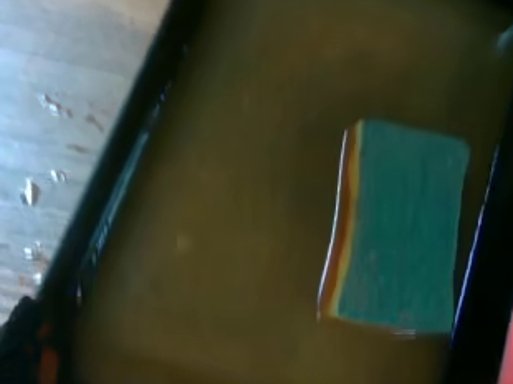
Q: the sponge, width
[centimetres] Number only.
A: 5.8
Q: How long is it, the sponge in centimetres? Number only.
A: 9.3
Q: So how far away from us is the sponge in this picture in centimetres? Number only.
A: 25.6
